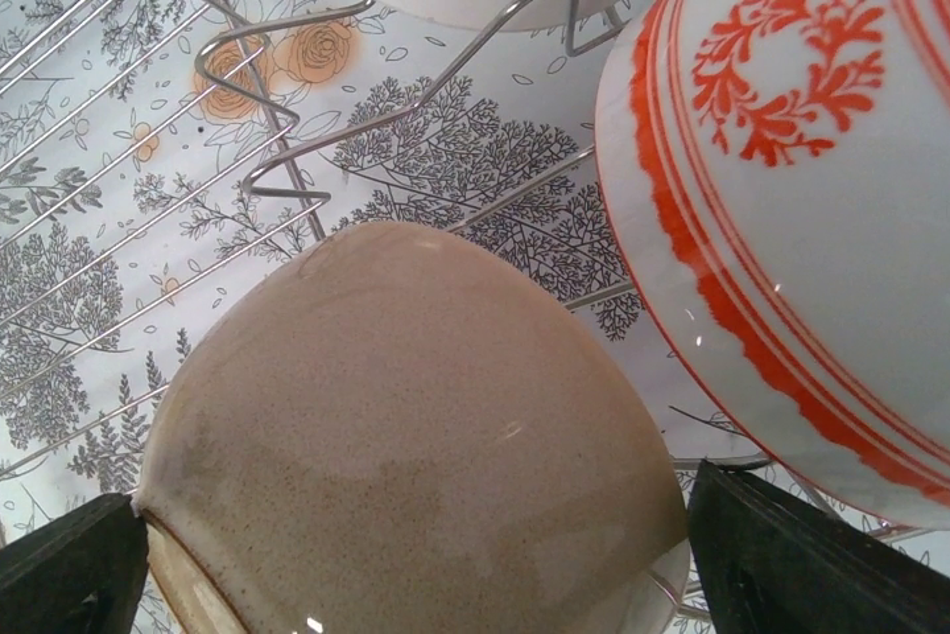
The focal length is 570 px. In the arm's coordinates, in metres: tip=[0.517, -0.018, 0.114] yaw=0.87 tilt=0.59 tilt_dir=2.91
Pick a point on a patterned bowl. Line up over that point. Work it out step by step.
Patterned bowl: at (806, 225)
Spot straight below the gripper: (416, 523)
Error right in the image ~ 0.056 m
Error up in the image ~ 0.043 m
Image right, in the arm's axes = (cos(yaw), sin(yaw)) = (cos(0.87), sin(0.87)) = (0.645, 0.764)
Image up, in the arm's axes = (-sin(yaw), cos(yaw)) = (-0.764, 0.645)
Move = error right * image right + error up * image up = 0.056 * (0.645, 0.764) + 0.043 * (-0.764, 0.645) = (0.003, 0.071) m
New position = tip + move = (0.517, -0.018) + (0.003, 0.071) = (0.520, 0.053) m
Length of the move = sqrt(0.003**2 + 0.071**2) = 0.071 m
Lined up before the move (within 0.02 m)? 0.071 >= 0.02, so no
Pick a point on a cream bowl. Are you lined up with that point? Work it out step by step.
Cream bowl: at (411, 436)
Spot straight below the gripper: (416, 523)
Error right in the image ~ 0.003 m
Error up in the image ~ 0.016 m
Image right, in the arm's axes = (cos(yaw), sin(yaw)) = (cos(0.87), sin(0.87)) = (0.645, 0.764)
Image up, in the arm's axes = (-sin(yaw), cos(yaw)) = (-0.764, 0.645)
Move = error right * image right + error up * image up = 0.003 * (0.645, 0.764) + 0.016 * (-0.764, 0.645) = (-0.010, 0.013) m
New position = tip + move = (0.517, -0.018) + (-0.010, 0.013) = (0.507, -0.005) m
Length of the move = sqrt((-0.010)**2 + 0.013**2) = 0.016 m
Lined up (within 0.02 m)? 0.016 < 0.02, so yes
